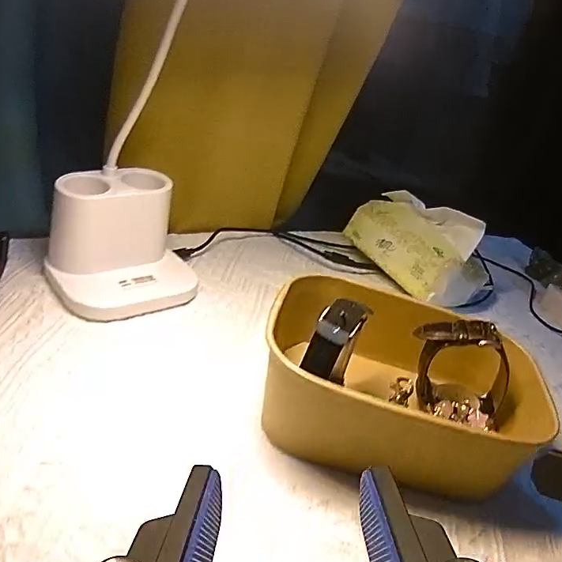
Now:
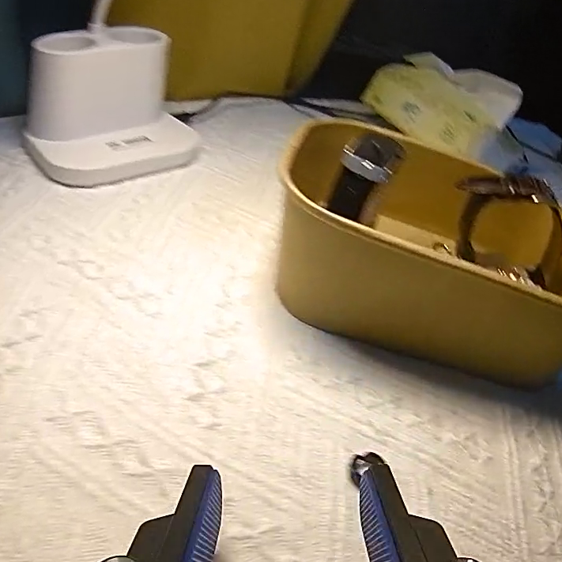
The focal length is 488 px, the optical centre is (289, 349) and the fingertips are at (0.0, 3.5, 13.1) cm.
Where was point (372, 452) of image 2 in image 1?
out of view
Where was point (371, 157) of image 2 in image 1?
[339, 324]
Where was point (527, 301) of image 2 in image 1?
[464, 439]
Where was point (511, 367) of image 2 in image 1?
[458, 487]
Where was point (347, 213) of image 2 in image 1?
[318, 370]
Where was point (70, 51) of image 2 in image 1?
[87, 195]
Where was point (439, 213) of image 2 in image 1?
[402, 352]
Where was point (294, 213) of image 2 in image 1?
[275, 367]
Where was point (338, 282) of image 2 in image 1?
[311, 423]
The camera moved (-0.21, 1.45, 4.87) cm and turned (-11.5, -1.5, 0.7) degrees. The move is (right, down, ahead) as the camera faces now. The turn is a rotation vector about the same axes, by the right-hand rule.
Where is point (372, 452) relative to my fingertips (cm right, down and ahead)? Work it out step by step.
Same point in image 1: out of view, so can't triangulate
Estimated depth ≈ 16.7 cm
Right of the camera = (x - centre x) × depth / focal length = (372 - 289) × 16.7 / 488 = 2.8 cm
Down from the camera = (y - centre y) × depth / focal length = (452 - 349) × 16.7 / 488 = 3.5 cm
Offset = (right, down, depth) - fingertips = (2.8, 3.5, 16.7) - (0.0, 3.5, 13.1) = (2.8, 0.0, 3.6) cm
Between the fingers? no
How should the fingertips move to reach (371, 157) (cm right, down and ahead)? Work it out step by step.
Same point in image 1: (339, 324)
Lens distortion: too large to triangulate
Estimated depth ≈ 17.2 cm
Right of the camera ≈ 3.1 cm
Down from the camera ≈ -7.2 cm
Offset = (right, down, depth) - fingertips = (3.1, -7.2, 17.2) - (0.0, 3.5, 13.1) = (3.1, -10.7, 4.1) cm
Between the fingers? no
